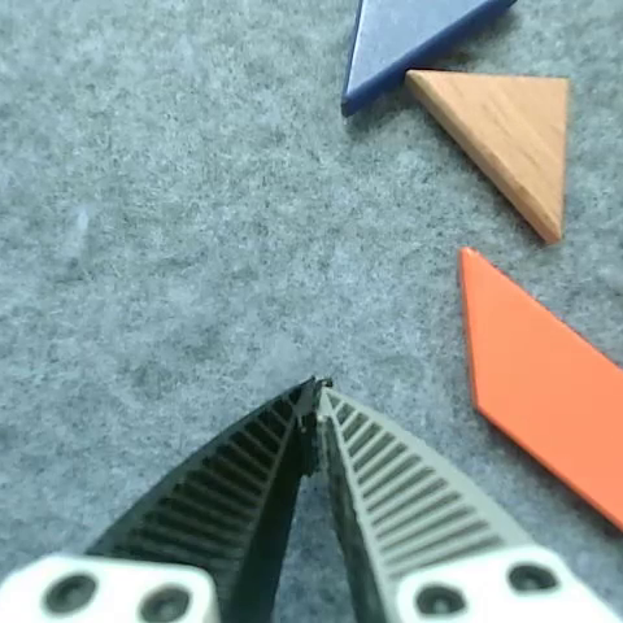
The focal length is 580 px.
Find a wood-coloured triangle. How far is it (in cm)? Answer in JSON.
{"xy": [506, 130], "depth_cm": 12.4}
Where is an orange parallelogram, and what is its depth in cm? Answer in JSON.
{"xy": [562, 400], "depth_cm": 12.0}
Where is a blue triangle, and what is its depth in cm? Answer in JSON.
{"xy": [409, 33], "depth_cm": 12.5}
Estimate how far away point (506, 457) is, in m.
0.129
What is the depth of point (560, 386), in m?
0.120
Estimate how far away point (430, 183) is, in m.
0.133
